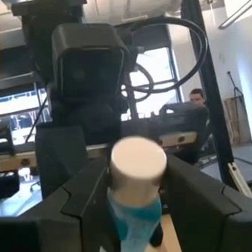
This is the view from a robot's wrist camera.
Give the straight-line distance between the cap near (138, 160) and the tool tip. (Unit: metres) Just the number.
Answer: 0.015
